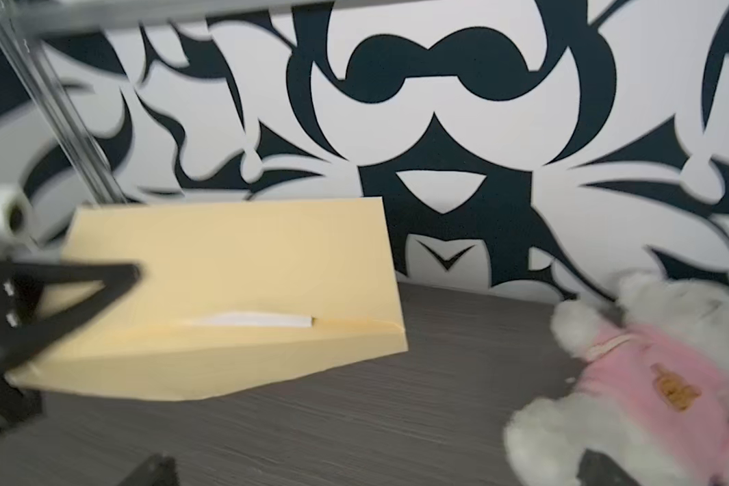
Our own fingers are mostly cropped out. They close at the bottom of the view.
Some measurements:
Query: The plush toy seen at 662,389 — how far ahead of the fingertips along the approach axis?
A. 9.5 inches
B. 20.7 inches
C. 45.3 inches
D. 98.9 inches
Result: A
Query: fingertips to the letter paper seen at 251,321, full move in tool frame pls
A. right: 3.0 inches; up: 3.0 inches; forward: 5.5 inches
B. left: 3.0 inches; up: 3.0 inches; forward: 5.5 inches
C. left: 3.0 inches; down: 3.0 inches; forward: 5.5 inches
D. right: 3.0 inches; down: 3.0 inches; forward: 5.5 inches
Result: C
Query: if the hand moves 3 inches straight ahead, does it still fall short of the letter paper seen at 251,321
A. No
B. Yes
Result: B
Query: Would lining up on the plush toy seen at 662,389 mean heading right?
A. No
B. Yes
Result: B
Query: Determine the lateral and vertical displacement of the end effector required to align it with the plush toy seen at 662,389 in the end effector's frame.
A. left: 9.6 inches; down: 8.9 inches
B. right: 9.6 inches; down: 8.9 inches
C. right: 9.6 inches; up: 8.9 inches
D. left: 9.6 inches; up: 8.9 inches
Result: B
